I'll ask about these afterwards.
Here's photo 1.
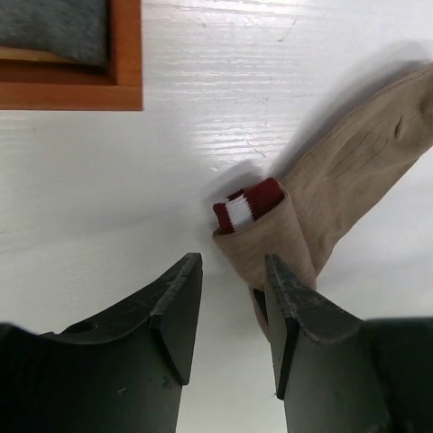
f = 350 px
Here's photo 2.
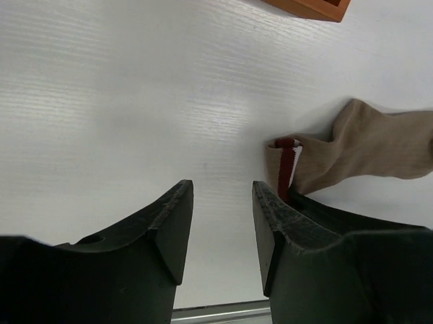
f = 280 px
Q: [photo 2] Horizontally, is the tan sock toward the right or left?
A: right
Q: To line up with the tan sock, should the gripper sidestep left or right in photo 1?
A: right
